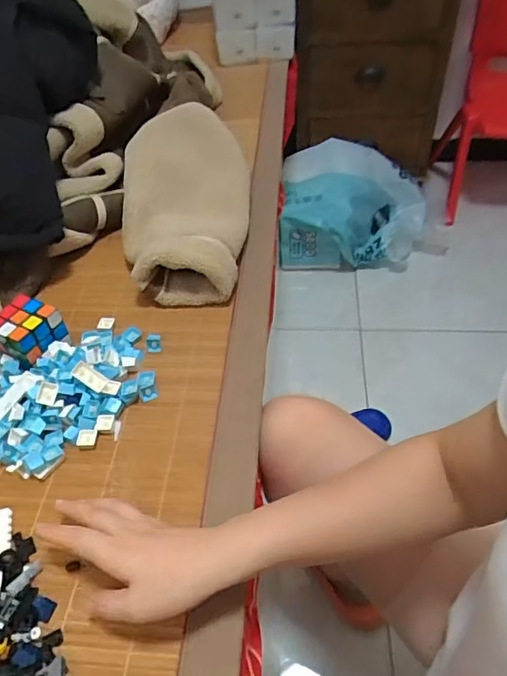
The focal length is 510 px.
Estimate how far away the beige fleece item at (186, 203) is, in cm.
74.8
